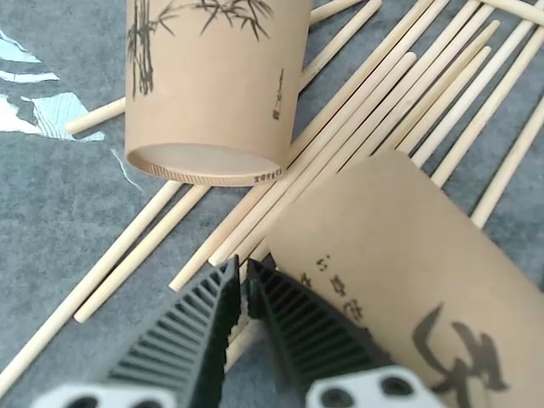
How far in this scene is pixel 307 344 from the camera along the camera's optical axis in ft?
0.288

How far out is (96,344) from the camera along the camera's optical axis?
13.7 cm

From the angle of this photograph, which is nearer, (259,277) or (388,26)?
(259,277)

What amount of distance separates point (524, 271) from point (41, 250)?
0.585ft

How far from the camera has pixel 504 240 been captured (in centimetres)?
14.4

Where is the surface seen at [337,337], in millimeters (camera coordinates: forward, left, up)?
(90, -17, -32)

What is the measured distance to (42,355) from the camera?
0.442ft

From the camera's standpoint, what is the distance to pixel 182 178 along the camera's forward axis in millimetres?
140

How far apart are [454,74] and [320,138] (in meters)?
0.060

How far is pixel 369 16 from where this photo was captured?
0.160 meters

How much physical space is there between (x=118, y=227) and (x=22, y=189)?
36 mm

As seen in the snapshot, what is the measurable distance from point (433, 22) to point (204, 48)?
0.108 meters

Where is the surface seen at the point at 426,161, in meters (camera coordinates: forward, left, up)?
(0.146, -0.061, 0.015)

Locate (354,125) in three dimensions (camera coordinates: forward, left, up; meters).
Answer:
(0.149, -0.035, 0.029)

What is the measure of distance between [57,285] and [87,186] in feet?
0.122

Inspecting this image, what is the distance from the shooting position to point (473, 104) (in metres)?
0.147

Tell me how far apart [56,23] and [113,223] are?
8.5 centimetres

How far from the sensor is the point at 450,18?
15.9 centimetres

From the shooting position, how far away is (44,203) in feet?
0.471
